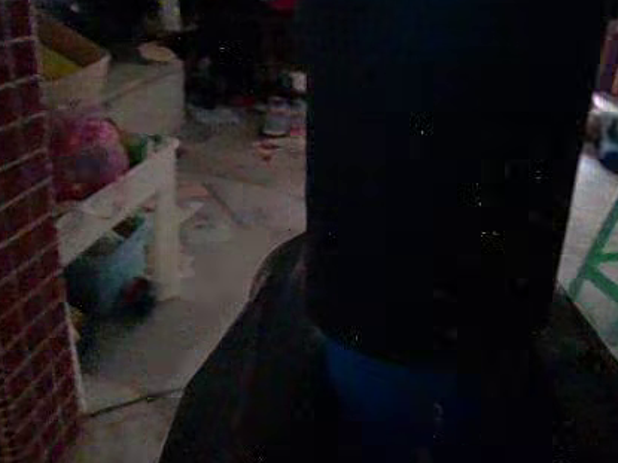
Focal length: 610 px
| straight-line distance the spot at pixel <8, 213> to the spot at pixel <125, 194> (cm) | 36 |
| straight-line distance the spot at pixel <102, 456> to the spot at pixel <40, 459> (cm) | 12 |
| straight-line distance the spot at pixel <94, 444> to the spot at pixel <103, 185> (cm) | 46 |
